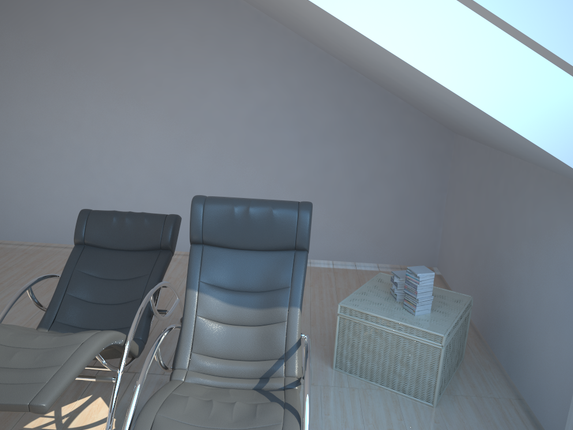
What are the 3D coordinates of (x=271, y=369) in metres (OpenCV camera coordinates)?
(-0.08, 0.84, 2.80)

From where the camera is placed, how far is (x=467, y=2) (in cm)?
99

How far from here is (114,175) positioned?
549 centimetres

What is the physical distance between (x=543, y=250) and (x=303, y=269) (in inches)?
59.5

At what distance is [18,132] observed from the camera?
5.41 meters

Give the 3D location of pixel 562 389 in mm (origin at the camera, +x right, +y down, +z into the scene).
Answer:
(1547, 978, 2877)

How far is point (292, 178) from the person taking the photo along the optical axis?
17.8 ft

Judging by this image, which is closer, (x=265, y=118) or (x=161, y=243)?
(x=161, y=243)

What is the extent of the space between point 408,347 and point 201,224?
1528mm

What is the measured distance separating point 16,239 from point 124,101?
2036mm

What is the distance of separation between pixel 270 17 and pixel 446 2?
3064mm

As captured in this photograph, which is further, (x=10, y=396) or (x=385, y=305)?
(x=385, y=305)

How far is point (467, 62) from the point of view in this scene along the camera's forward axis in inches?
90.6

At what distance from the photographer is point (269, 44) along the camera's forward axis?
5070 mm

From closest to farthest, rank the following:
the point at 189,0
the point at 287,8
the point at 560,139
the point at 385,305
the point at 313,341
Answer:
1. the point at 560,139
2. the point at 287,8
3. the point at 385,305
4. the point at 313,341
5. the point at 189,0

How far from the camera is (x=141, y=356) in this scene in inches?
144

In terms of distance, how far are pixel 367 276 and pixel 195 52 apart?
2.88 metres

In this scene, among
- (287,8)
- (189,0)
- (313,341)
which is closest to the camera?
(287,8)

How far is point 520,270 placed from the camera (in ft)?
11.5

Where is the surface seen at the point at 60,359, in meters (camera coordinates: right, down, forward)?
(-1.02, 0.65, 2.31)

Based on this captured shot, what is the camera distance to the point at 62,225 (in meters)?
5.67

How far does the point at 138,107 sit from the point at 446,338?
379cm

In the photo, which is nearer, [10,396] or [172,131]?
[10,396]
